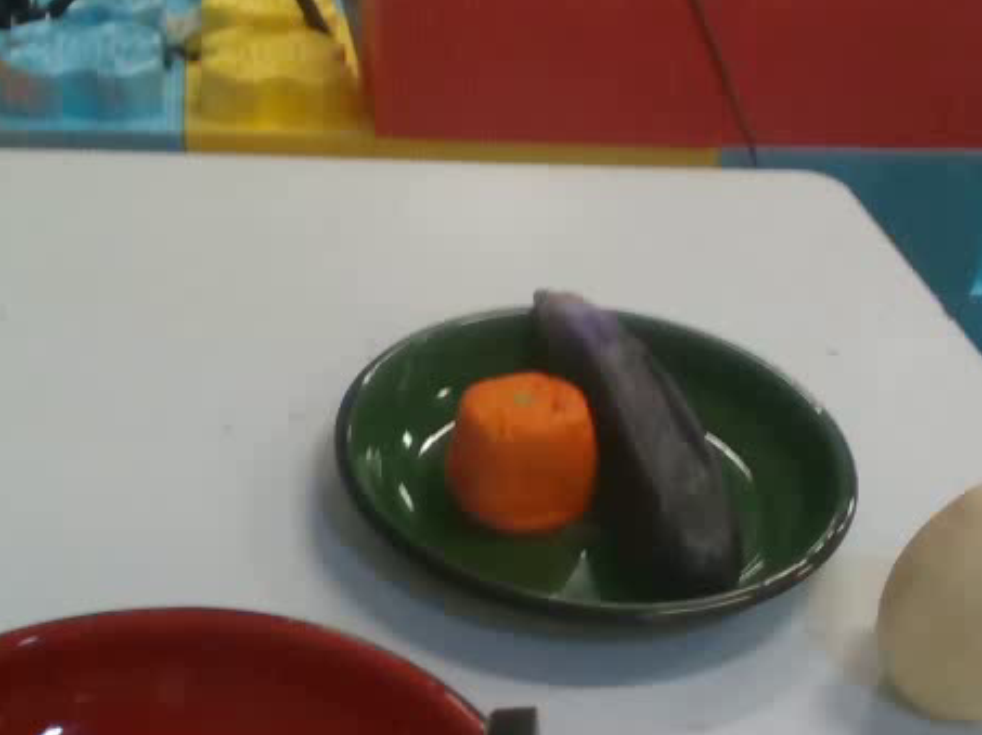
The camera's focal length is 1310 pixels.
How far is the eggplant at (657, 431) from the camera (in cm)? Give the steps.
True size: about 4.4 cm
Edges: (598, 453), (696, 417)
Apparent size = sqrt((696 - 598)^2 + (453 - 417)^2) = 104 px
Distance from the camera = focal length * true size / apparent size = 1310 * 4.4 / 104 = 55.4 cm
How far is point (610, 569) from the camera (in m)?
0.545
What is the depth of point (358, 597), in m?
0.514
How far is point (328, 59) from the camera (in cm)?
110.3
